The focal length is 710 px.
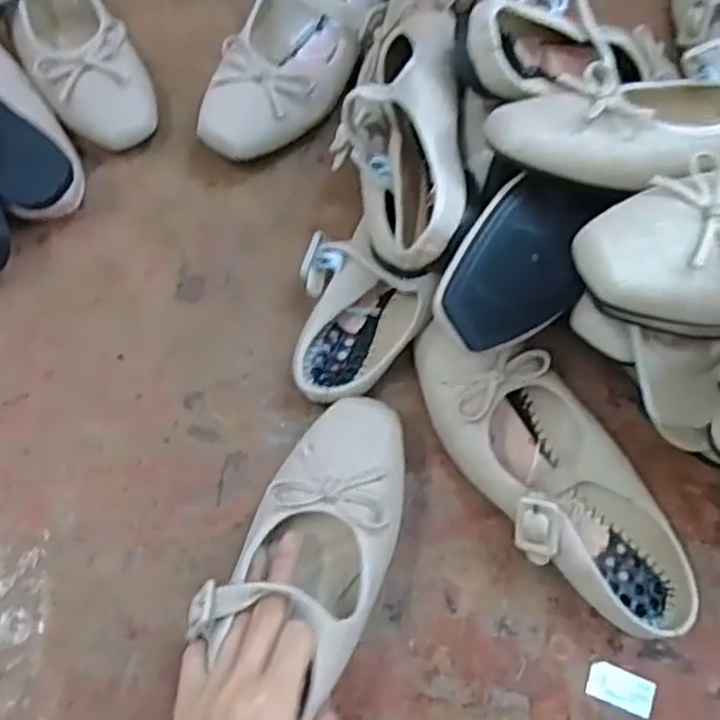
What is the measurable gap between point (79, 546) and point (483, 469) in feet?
0.862

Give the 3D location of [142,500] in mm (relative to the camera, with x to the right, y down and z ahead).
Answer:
(-143, 92, 467)

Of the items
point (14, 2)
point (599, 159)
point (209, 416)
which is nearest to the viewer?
point (599, 159)

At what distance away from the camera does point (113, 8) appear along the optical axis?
56.3 centimetres

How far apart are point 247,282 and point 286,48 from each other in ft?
0.667

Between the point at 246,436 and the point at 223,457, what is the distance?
0.021 metres

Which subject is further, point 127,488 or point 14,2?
point 14,2

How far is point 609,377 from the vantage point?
0.494 meters

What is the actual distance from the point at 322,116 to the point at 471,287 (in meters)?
0.226

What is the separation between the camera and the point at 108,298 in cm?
50.2

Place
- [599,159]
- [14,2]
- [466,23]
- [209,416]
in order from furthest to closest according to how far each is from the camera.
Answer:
[14,2] → [209,416] → [466,23] → [599,159]

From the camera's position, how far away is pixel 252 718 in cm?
34.7

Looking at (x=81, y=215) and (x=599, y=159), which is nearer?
(x=599, y=159)

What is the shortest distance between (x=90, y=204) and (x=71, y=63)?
0.336ft

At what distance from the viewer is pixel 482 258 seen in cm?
39.8

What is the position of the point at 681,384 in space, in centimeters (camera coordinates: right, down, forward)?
(19.1, 1.5, 42.7)

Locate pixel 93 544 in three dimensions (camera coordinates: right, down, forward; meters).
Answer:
(-0.171, 0.118, 0.456)

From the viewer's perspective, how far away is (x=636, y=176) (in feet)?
1.247

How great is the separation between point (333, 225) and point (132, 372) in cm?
17.7

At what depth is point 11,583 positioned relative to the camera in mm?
445

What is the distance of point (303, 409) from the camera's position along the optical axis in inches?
19.05

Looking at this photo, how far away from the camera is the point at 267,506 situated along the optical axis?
0.434 metres

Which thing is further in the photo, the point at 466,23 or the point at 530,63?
the point at 530,63
